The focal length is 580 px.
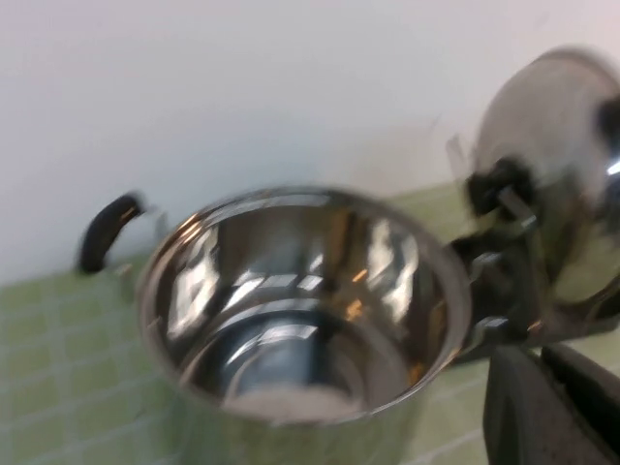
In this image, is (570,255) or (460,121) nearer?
(570,255)

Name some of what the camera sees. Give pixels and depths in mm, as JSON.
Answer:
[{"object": "rack", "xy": [504, 281], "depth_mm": 516}]

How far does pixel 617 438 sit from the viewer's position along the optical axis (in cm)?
8.4

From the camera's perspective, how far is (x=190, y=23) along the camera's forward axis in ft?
1.617

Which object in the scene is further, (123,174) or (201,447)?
(123,174)

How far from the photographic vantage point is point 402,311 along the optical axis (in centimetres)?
50.8

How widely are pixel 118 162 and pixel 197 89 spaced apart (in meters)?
0.101

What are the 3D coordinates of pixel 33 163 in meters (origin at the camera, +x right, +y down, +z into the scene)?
(-0.241, -0.068, 0.521)

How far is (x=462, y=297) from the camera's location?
0.436 m

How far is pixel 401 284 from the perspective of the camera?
50.6 cm

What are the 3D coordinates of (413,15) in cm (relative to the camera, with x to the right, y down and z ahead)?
(10.1, -21.2, 55.6)

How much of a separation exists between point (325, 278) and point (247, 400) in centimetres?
13.3

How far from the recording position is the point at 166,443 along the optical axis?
463 mm

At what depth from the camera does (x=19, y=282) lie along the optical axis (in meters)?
0.610

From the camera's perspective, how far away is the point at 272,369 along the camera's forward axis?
520mm

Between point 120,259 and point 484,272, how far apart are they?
0.376 m

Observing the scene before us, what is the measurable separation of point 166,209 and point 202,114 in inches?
4.38
